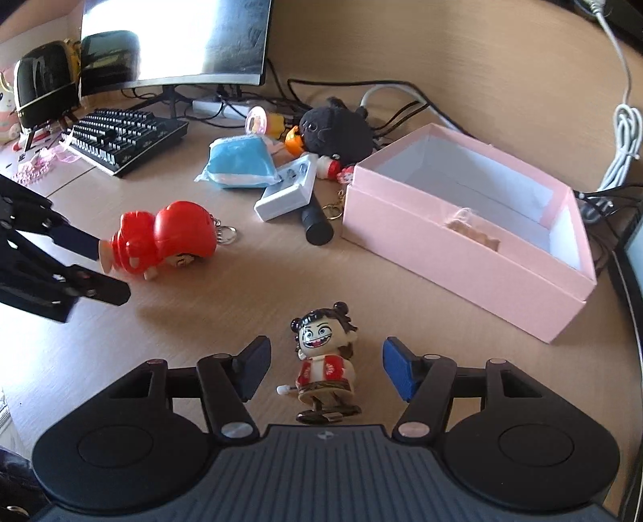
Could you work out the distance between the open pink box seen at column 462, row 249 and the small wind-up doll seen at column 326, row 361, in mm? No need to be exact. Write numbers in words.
One hundred twenty-three millimetres.
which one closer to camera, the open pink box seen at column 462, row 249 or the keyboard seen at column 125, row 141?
The open pink box.
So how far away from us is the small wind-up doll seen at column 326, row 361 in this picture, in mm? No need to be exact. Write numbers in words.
One hundred twenty-six millimetres.
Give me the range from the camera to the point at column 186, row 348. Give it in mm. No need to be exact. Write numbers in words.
One hundred sixty-two millimetres.
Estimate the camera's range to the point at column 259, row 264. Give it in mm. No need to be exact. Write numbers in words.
Two hundred seventeen millimetres.
